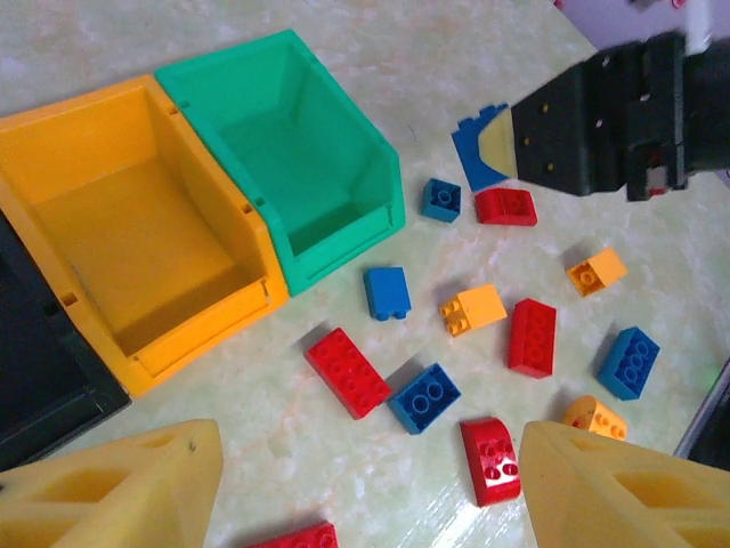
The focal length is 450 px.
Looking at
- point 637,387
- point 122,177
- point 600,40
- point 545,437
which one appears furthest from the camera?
point 600,40

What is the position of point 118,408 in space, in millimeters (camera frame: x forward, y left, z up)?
(269, 149, -81)

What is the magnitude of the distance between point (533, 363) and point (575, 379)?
65mm

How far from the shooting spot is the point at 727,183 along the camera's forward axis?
0.609 metres

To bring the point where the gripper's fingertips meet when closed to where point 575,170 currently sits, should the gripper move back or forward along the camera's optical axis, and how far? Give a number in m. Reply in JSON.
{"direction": "forward", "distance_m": 0.112}

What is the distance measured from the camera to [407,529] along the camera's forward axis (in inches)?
12.70

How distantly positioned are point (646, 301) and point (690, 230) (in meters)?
0.145

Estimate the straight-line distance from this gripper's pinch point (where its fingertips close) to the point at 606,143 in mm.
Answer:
174

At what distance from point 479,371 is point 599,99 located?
9.77 inches

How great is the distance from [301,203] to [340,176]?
45 mm

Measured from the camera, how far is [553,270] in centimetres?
45.4

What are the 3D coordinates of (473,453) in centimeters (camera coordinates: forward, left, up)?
(34.5, -8.4, -13.9)

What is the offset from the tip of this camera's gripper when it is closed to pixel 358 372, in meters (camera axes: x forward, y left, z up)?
(0.239, 0.006, -0.044)

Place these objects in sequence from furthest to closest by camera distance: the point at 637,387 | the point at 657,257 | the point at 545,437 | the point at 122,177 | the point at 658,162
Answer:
the point at 657,257 → the point at 637,387 → the point at 122,177 → the point at 658,162 → the point at 545,437

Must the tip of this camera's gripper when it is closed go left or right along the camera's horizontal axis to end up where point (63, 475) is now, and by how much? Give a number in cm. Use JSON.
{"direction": "left", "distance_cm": 4.8}

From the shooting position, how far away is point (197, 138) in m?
0.302

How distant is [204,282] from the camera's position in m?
0.342

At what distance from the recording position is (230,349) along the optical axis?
1.091ft

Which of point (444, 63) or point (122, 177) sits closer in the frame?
point (122, 177)

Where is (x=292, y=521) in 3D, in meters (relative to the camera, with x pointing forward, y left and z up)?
(0.303, 0.049, -0.168)

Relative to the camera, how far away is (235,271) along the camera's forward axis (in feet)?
1.154

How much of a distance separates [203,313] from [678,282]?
1.660ft

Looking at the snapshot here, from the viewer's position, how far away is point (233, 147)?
39.2 cm

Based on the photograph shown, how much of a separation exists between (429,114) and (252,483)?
39.1 cm

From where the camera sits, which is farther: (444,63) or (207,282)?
(444,63)

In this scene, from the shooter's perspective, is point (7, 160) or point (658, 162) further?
point (7, 160)

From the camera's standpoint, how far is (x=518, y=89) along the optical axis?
54.5 centimetres
